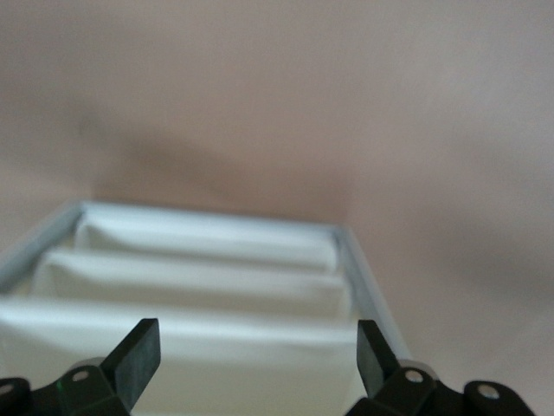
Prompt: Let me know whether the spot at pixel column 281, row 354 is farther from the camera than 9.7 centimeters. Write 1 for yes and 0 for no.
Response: 1

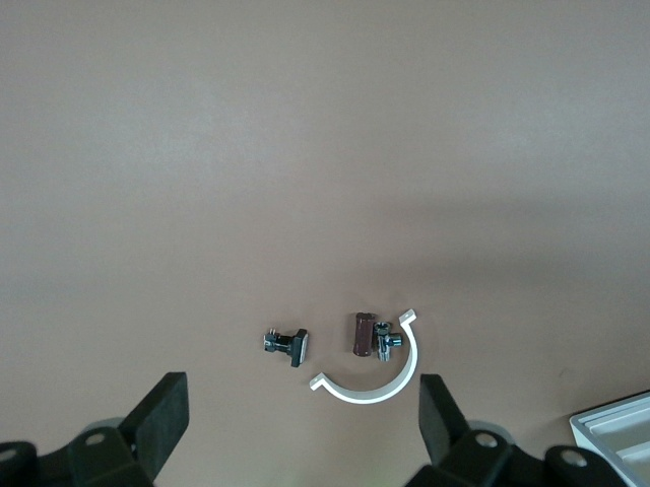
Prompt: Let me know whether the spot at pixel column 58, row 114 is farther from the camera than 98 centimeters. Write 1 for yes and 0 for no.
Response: 0

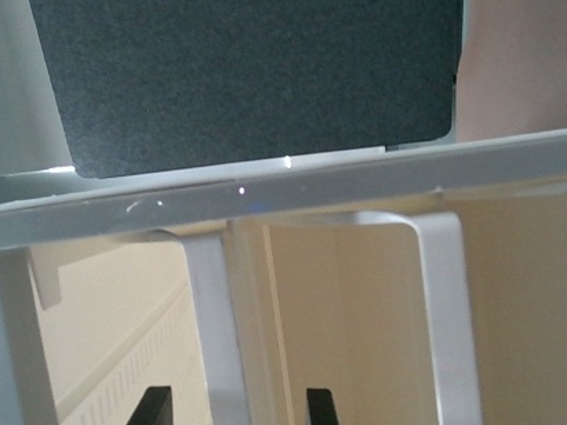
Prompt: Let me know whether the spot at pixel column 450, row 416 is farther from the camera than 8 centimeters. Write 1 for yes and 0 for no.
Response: 1

